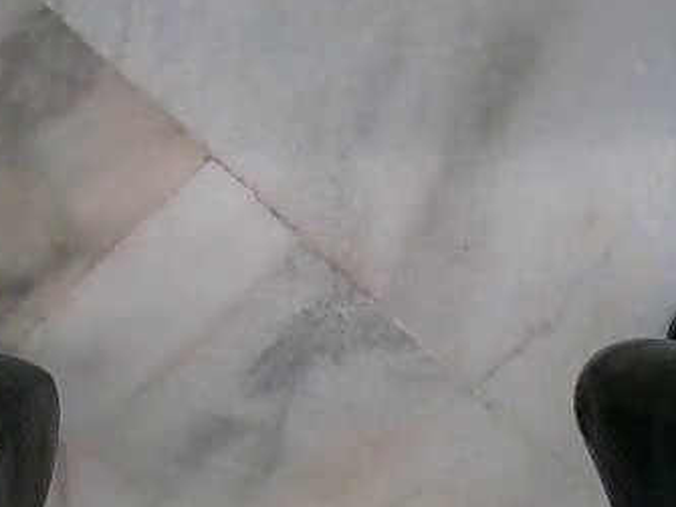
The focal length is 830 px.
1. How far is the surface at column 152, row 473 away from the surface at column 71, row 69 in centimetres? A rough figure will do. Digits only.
37
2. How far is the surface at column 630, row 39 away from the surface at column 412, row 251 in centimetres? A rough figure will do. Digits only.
21
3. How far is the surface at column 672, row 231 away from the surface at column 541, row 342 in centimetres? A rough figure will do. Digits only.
12
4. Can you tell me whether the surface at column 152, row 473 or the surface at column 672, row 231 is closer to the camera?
surface at column 672, row 231
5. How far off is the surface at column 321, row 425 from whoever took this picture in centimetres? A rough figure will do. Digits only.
66
